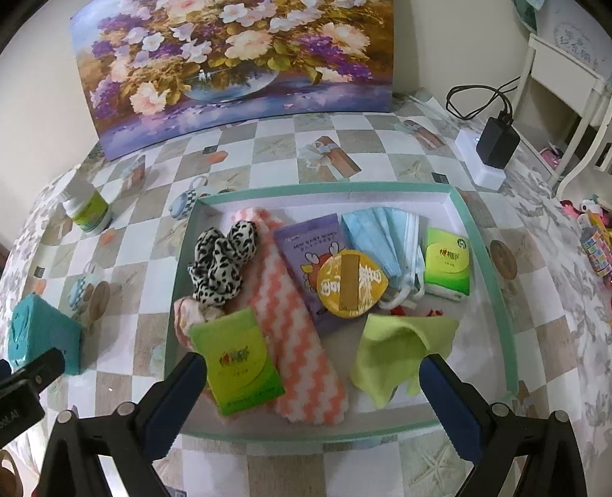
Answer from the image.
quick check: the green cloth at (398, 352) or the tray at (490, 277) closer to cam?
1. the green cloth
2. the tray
1
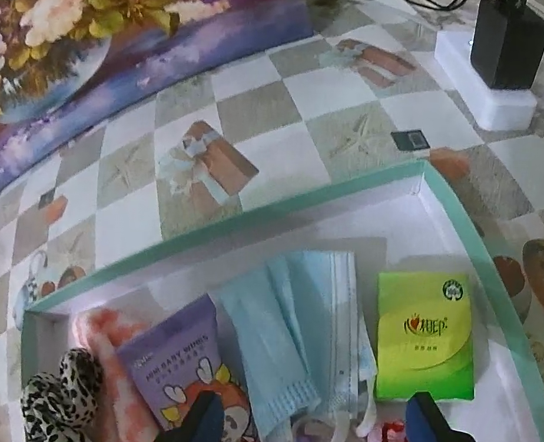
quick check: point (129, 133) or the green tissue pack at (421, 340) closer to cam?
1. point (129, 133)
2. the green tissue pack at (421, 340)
2
